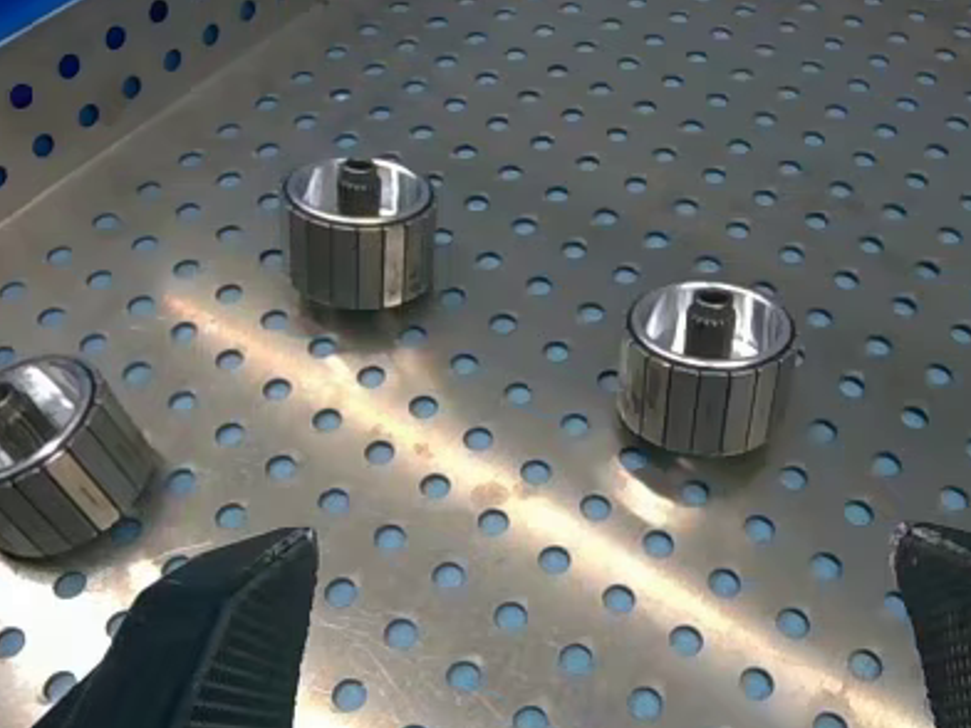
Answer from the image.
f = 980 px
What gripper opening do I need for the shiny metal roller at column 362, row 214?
4 cm, roughly.
